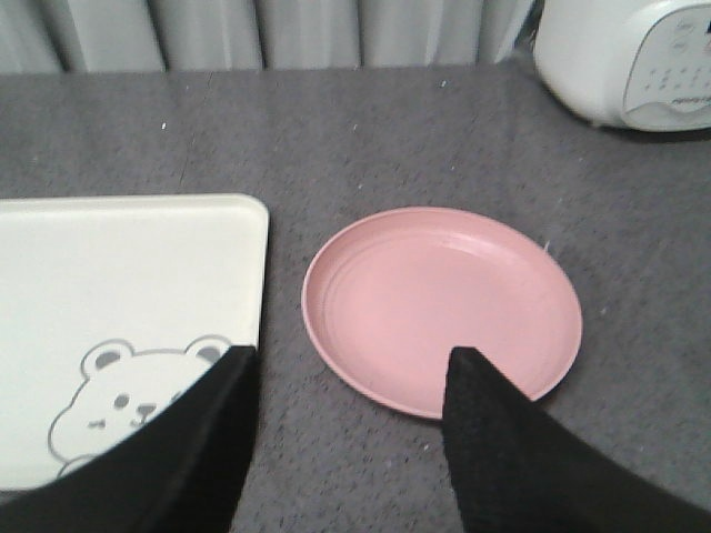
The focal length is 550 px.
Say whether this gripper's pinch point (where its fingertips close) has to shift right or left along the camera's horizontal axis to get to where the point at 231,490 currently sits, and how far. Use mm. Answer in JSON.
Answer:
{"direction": "left", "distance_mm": 22}

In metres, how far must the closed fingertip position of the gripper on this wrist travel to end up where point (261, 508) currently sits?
0.240

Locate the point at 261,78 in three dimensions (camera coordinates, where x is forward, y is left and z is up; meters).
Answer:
(0.709, 0.119, 0.220)

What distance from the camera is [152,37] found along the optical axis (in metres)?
0.689

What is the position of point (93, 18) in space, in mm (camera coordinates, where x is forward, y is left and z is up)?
(669, 314, 280)

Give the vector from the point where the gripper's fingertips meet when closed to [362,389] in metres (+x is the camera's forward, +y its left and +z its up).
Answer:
(0.226, -0.005, -0.058)

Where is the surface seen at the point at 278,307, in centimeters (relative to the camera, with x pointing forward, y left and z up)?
(42.7, 5.9, -4.5)

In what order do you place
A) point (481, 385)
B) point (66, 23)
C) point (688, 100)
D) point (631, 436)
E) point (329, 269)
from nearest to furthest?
point (481, 385) → point (631, 436) → point (329, 269) → point (688, 100) → point (66, 23)

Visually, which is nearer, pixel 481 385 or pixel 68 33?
pixel 481 385

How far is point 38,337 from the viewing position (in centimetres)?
40.3

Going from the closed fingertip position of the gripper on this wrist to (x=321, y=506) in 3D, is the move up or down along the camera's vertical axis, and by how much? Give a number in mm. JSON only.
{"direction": "down", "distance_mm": 119}

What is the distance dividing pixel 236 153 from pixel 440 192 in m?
0.217

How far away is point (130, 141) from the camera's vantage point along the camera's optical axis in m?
0.596

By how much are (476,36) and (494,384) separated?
0.701 meters

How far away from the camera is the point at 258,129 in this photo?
0.616 m

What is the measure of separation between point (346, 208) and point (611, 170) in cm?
27.5

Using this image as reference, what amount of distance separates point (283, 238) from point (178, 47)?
0.379 metres

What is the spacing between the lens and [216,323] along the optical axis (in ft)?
1.347

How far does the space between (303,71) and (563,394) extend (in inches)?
20.77

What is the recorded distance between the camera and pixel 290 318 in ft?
1.373

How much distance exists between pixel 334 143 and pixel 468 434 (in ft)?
1.693

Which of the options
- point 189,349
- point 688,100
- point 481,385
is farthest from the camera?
point 688,100

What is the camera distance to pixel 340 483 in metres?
0.331

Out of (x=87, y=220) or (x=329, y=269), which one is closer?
(x=329, y=269)

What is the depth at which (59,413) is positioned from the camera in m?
0.359

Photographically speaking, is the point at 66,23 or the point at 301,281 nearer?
the point at 301,281

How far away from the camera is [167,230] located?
48.4 centimetres
